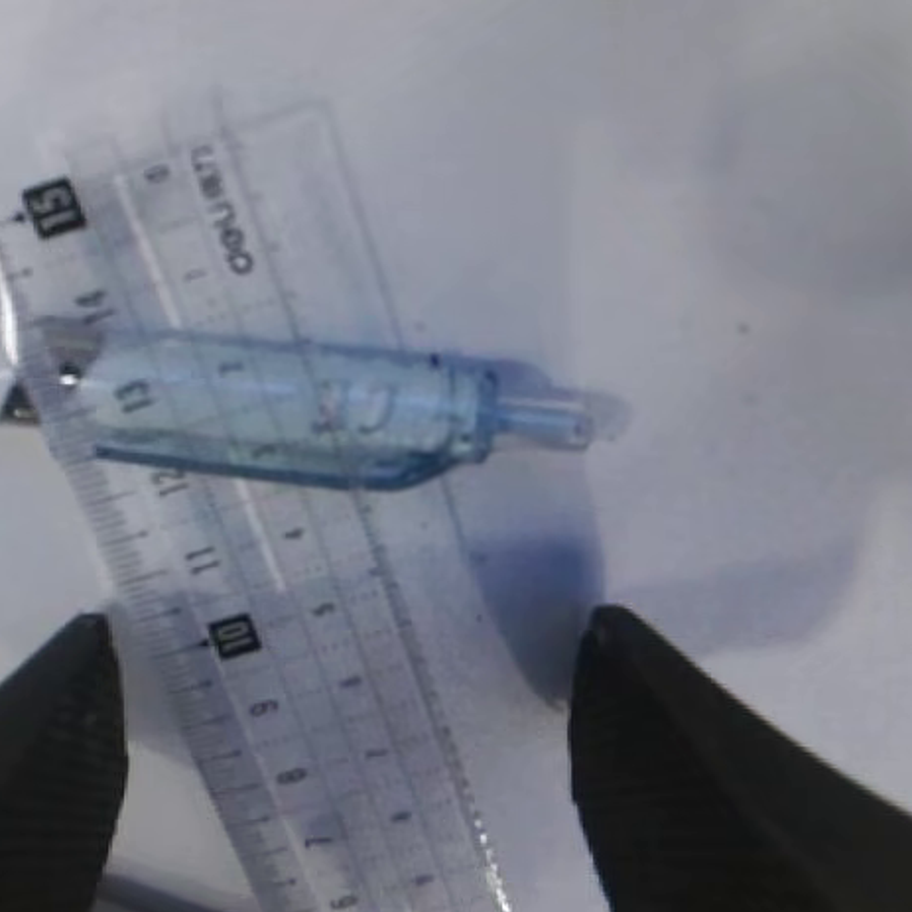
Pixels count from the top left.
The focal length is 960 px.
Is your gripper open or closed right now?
My gripper is open.
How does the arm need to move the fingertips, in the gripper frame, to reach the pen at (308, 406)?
Left: 0.004 m, up: 0.033 m and back: 0.004 m.
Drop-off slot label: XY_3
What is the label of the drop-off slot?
XY_3
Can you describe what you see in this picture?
A clear plastic ruler lies across a translucent blue pen on a white surface, with two dark gripper fingers at the bottom of the view.
